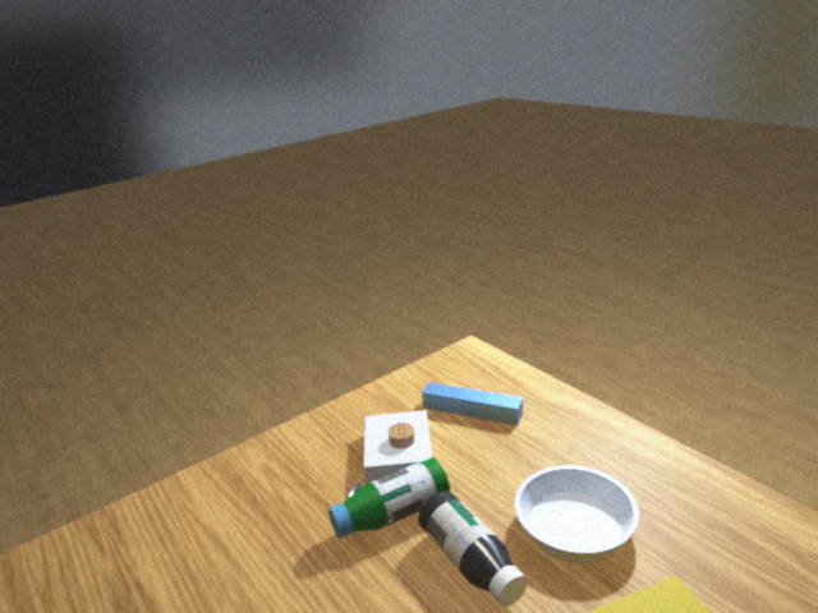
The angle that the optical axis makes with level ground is 26 deg.
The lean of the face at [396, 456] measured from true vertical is 89 deg.
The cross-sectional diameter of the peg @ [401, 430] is 3.0 centimeters.
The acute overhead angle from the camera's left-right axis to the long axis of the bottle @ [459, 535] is 59 deg.
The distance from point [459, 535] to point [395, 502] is 7.9 centimeters.
